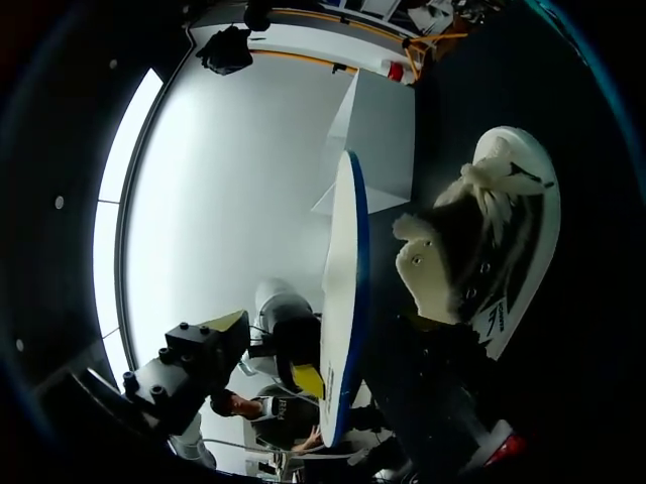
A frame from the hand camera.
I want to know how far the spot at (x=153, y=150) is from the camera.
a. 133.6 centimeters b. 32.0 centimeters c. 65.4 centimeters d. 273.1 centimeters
a
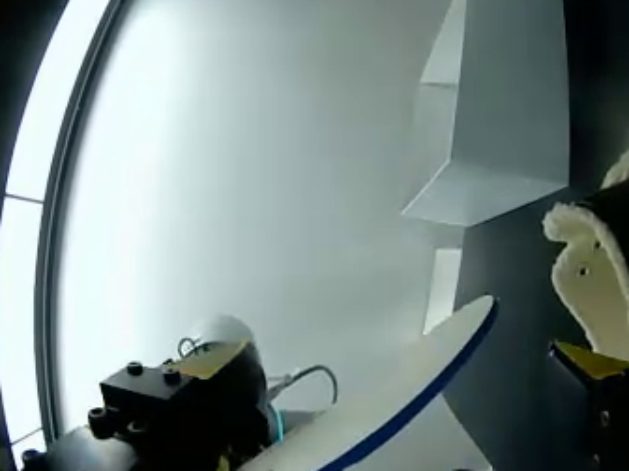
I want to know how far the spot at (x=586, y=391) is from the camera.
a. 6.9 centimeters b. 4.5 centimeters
a
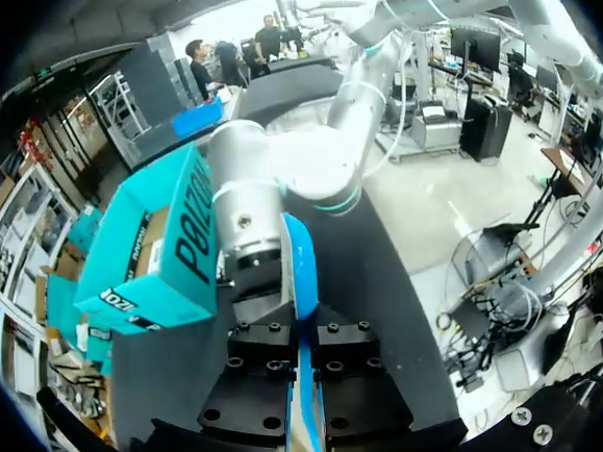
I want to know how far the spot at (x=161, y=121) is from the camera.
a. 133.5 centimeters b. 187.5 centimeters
a
